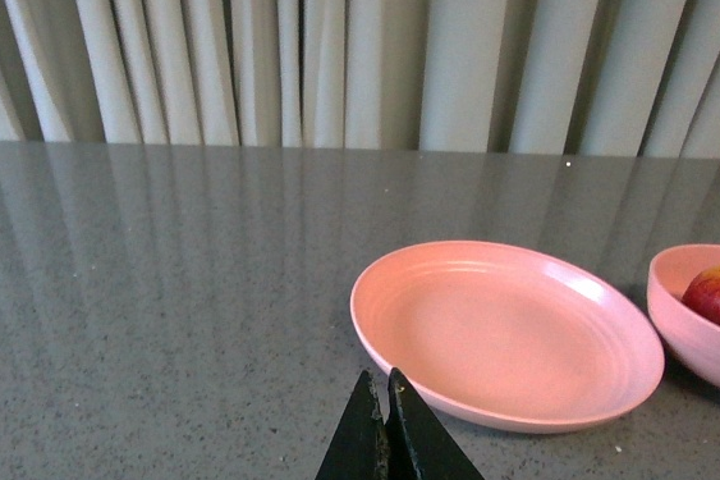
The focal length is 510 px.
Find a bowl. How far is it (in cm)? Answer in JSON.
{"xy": [698, 341], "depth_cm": 28.7}
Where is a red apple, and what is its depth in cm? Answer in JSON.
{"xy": [710, 293], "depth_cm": 31.5}
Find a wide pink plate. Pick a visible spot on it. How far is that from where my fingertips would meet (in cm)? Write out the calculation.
Where the fingertips would meet: at (369, 376), depth ~ 10.2 cm
Wide pink plate: at (510, 338), depth ~ 35.1 cm
Forward = object depth - fingertip depth = 35.1 - 10.2 = 24.9 cm
Right of the fingertips ~ 12.0 cm
Down from the fingertips ~ 2.7 cm
Straight-line distance = sqrt(forward**2 + right**2 + down**2) = sqrt(24.9**2 + 12.0**2 + 2.7**2) = 27.8 cm
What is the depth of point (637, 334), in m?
0.325
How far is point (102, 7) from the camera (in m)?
0.643
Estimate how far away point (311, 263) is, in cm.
44.8
